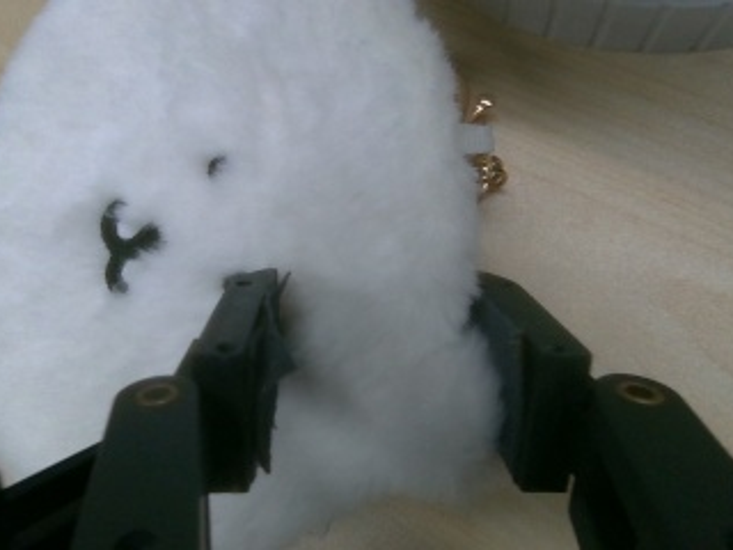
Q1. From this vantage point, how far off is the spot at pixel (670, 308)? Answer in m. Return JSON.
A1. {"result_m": 0.109}

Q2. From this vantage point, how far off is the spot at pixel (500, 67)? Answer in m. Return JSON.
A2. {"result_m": 0.118}

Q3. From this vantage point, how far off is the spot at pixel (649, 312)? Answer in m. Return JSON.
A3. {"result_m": 0.110}

